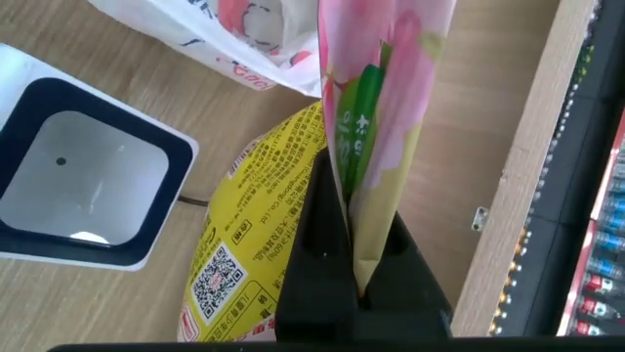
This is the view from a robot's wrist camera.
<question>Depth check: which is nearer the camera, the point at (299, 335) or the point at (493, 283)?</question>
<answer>the point at (299, 335)</answer>
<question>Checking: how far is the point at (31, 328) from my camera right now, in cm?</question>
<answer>23.4cm</answer>
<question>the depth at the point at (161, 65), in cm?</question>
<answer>24.9cm</answer>
